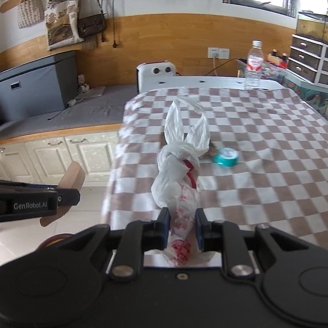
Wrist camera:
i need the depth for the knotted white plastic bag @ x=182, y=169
The knotted white plastic bag @ x=182, y=169 sits about 14.5 cm away.
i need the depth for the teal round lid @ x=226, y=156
The teal round lid @ x=226, y=156 sits about 41.3 cm away.
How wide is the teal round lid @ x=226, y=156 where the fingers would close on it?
Somewhere near 4.6 cm.
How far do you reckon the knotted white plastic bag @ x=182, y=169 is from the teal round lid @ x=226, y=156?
Looks like 28.3 cm.
